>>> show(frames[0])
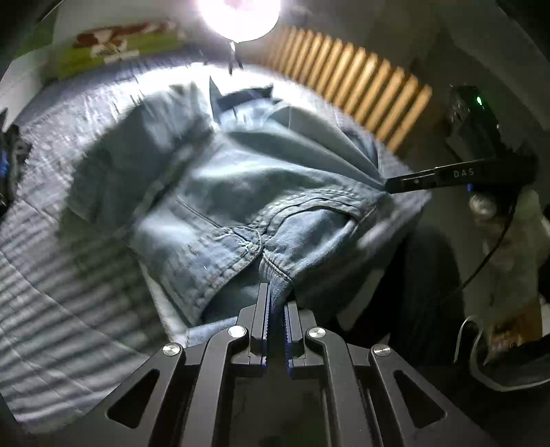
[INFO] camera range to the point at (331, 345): 2.8 inches
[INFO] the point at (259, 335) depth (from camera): 3.1 inches
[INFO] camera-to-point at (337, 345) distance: 2.8 inches
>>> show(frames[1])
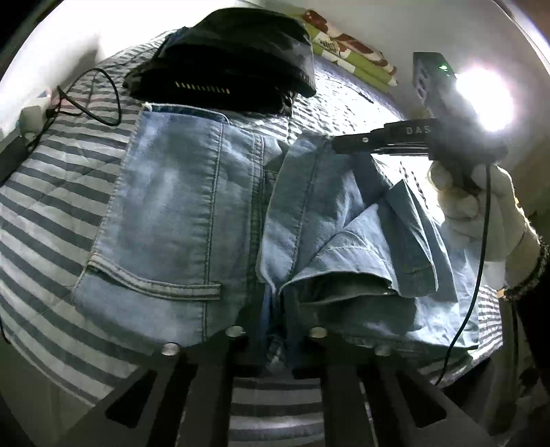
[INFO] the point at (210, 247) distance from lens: 5.4 inches
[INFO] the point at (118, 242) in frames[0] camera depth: 9.2 inches
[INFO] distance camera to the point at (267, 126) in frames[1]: 10.4 inches
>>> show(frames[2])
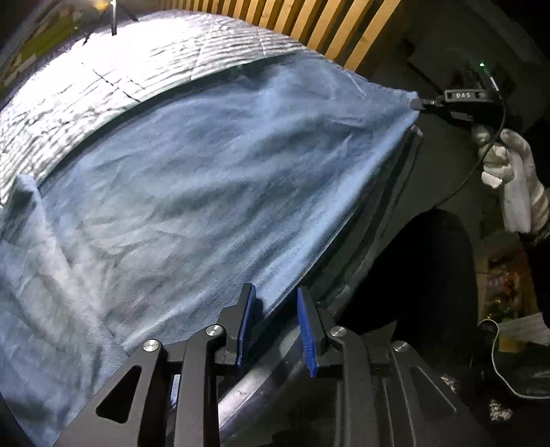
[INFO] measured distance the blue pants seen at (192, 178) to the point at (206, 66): 9.0 inches
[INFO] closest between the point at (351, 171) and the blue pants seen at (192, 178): the blue pants seen at (192, 178)
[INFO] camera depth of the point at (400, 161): 9.7 inches
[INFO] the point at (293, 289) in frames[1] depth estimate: 4.9 inches
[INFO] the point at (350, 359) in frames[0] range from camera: 2.4 inches
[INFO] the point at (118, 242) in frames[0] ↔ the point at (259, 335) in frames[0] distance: 10.2 inches
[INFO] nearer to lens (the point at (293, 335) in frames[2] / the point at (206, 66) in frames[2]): the point at (293, 335) in frames[2]
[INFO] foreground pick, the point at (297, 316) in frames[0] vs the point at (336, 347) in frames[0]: the point at (336, 347) in frames[0]
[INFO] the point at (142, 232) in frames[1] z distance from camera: 4.8 inches
